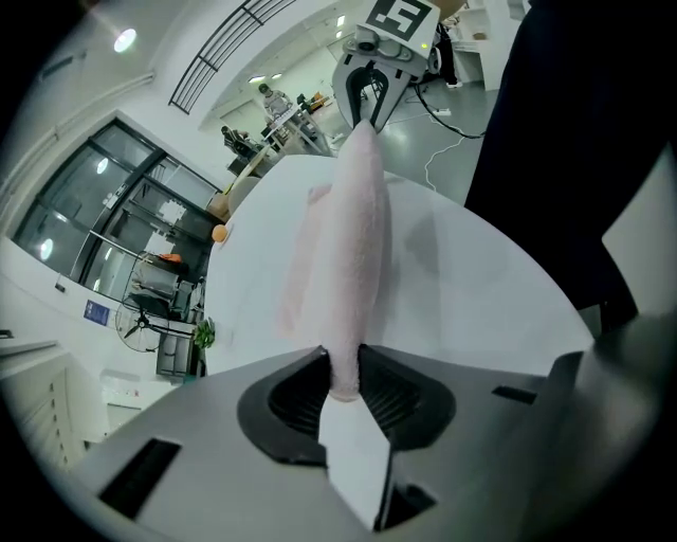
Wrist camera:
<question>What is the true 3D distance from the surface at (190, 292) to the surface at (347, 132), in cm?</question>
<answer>about 416.9cm</answer>
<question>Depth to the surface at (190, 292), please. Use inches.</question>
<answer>about 99.4in</answer>
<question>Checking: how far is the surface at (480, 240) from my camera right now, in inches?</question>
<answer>about 5.8in</answer>
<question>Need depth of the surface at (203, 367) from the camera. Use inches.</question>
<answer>about 23.2in</answer>
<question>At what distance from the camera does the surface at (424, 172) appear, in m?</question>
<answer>about 1.081m</answer>
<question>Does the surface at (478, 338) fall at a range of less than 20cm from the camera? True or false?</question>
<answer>true</answer>
